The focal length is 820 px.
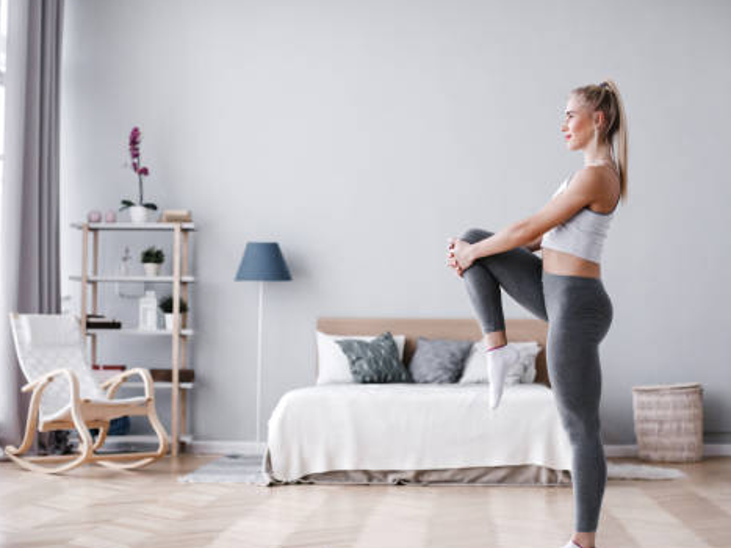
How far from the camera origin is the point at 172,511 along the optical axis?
3.76 m

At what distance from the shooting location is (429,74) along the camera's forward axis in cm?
587

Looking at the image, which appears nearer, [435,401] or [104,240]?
[435,401]

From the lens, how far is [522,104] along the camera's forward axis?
19.0 ft

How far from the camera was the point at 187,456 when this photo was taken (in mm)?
5586

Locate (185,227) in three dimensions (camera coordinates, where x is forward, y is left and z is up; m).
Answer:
(5.69, 1.23, 0.32)

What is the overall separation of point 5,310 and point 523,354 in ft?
10.8

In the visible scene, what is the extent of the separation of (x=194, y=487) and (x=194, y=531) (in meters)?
1.07

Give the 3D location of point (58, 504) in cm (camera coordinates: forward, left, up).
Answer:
(389, 141, -106)

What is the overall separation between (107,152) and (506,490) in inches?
147

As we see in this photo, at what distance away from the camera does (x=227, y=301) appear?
590cm

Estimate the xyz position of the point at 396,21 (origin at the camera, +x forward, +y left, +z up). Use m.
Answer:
(5.90, -0.23, 1.82)

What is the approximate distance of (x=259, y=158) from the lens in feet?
19.5

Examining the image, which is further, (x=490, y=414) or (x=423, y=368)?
(x=423, y=368)

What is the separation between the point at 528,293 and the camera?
2702mm

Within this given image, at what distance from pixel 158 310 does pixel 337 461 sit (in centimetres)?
193

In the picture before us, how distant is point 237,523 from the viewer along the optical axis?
3516 millimetres

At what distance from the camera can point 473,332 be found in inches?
222

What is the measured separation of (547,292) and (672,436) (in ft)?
9.97

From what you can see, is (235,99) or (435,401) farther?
(235,99)

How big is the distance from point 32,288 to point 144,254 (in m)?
0.74
